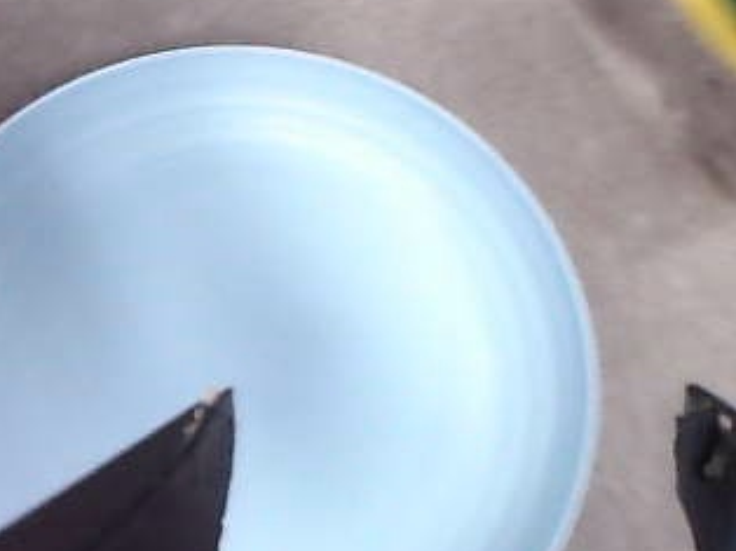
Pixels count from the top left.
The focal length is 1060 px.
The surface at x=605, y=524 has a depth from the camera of 34.1 cm.
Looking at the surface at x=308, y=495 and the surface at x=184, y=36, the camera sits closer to the surface at x=308, y=495.
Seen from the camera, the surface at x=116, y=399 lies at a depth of 31.7 cm.
